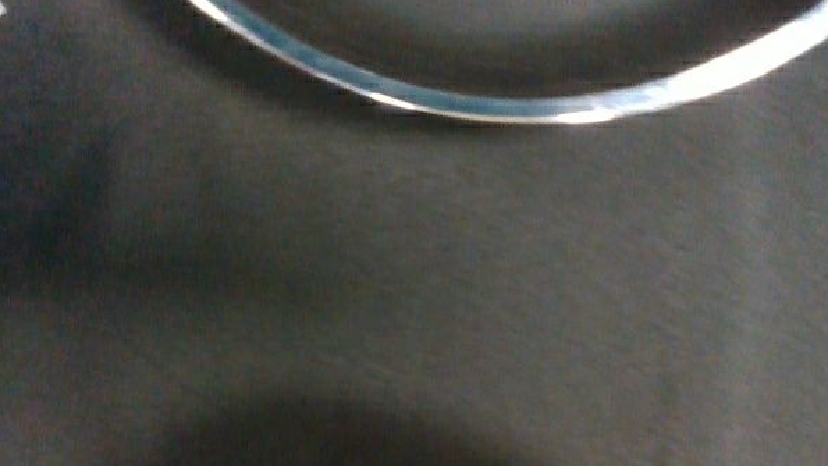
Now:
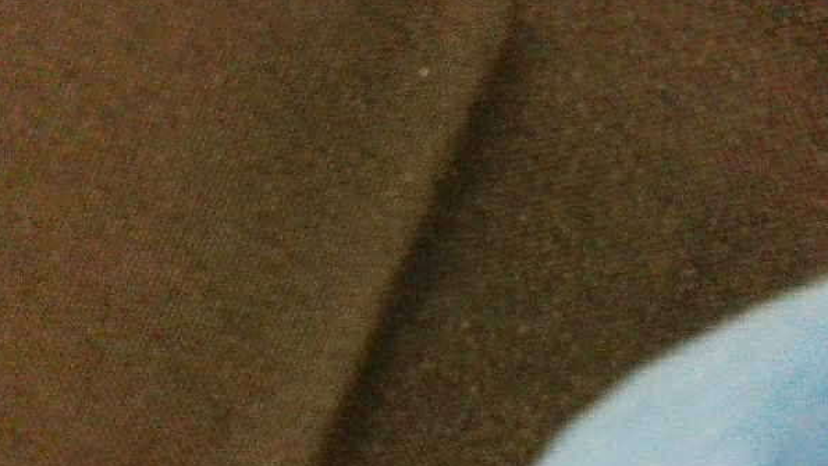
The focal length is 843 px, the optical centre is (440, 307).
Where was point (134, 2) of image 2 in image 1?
out of view
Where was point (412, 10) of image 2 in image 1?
out of view
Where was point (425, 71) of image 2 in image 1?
out of view
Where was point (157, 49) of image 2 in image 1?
out of view
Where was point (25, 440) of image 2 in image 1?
out of view
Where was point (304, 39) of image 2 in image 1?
out of view
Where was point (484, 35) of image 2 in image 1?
out of view
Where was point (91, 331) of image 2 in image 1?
out of view
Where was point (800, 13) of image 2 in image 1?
out of view
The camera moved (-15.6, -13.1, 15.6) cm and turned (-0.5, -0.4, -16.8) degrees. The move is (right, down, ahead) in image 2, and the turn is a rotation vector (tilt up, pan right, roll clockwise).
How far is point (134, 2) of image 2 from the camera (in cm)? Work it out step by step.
Same point in image 1: out of view, so can't triangulate
Depth ≈ 7.8 cm
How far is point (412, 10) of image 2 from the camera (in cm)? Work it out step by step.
Same point in image 1: out of view, so can't triangulate
Depth ≈ 7.8 cm
